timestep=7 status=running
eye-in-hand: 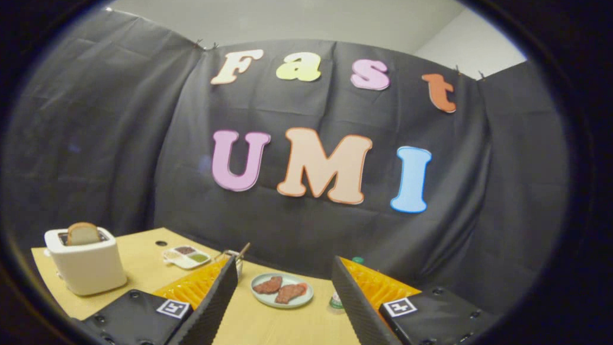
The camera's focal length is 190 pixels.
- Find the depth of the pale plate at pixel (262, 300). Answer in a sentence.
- Judging by eye, the pale plate at pixel (262, 300) is 16.6 inches from the camera.
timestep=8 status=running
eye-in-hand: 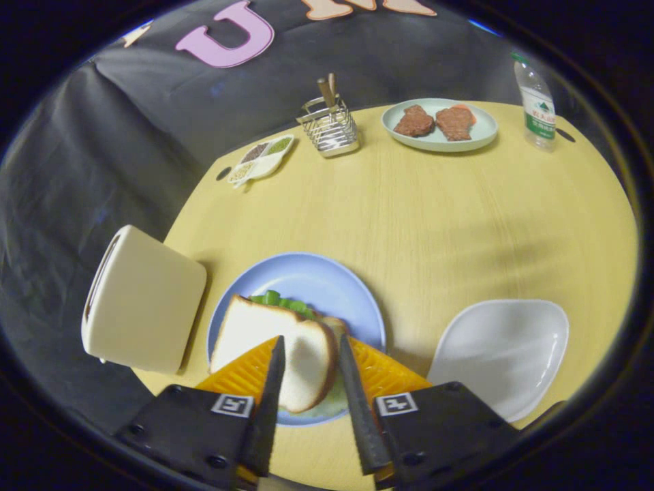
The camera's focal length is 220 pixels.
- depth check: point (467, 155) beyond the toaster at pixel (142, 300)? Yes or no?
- Yes.
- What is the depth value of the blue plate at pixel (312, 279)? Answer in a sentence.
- The distance between the lens and the blue plate at pixel (312, 279) is 9.3 inches.
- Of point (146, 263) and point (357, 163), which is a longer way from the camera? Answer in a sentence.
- Comparing point (357, 163) and point (146, 263), the more distant object is point (357, 163).
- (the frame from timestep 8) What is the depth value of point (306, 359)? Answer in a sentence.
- Along the camera's viewing axis, point (306, 359) is 4.9 inches out.
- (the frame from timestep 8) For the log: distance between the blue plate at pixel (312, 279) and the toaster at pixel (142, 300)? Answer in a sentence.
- A straight line from the blue plate at pixel (312, 279) to the toaster at pixel (142, 300) would be 9.2 inches long.
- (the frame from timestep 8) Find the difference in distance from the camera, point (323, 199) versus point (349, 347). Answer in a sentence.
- From the viewpoint, point (323, 199) is farther than point (349, 347) by approximately 7.9 inches.
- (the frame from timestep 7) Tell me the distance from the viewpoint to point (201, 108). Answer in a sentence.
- The depth of point (201, 108) is 34.8 inches.
